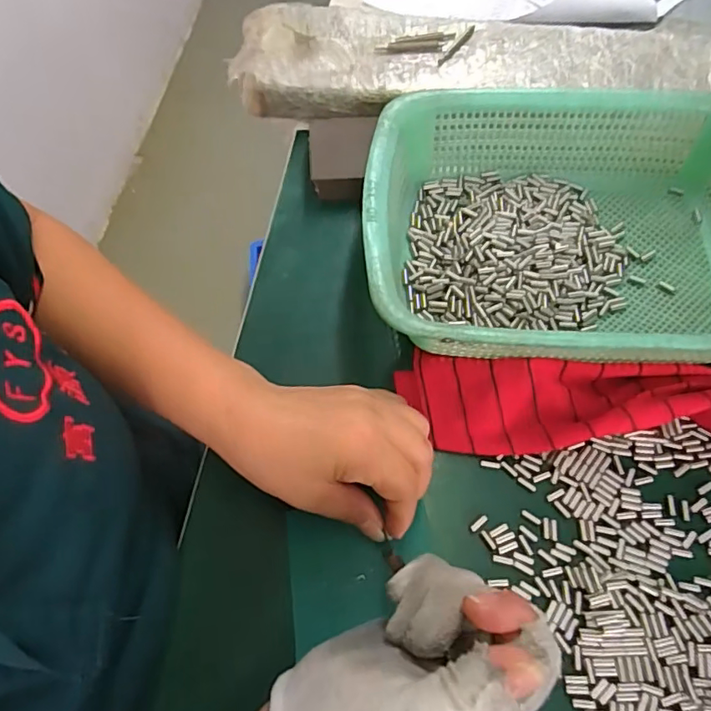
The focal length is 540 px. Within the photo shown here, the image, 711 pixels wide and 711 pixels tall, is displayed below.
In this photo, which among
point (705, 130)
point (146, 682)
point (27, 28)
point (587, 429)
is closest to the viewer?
point (146, 682)

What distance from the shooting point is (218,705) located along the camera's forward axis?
305mm

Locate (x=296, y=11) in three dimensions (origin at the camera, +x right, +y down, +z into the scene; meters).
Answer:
(-0.053, -0.316, 0.510)

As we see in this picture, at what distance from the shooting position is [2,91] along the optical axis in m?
1.369

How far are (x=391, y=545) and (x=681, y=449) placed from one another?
21.1 centimetres

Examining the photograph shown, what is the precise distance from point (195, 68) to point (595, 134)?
1.347m

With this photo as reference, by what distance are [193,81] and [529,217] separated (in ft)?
4.458

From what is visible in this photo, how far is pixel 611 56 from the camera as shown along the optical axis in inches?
19.24

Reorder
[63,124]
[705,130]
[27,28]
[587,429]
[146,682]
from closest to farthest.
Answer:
[146,682] → [587,429] → [705,130] → [27,28] → [63,124]

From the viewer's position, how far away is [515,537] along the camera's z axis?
33.9 centimetres

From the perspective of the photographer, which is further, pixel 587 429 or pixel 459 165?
pixel 459 165

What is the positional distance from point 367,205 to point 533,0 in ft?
1.288

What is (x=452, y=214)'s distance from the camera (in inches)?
17.43

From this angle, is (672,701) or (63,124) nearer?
(672,701)

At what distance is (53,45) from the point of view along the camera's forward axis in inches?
53.09

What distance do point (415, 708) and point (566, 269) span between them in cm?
32.9

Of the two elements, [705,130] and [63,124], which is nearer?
[705,130]

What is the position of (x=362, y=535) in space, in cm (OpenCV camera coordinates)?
(0.5, 11.7, 34.3)

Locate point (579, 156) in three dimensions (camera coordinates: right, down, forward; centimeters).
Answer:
(18.7, -16.4, 44.6)

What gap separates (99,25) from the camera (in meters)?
1.358

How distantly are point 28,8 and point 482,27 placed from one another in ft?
4.081

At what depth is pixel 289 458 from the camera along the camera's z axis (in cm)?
30.0

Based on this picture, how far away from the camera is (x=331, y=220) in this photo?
0.460m
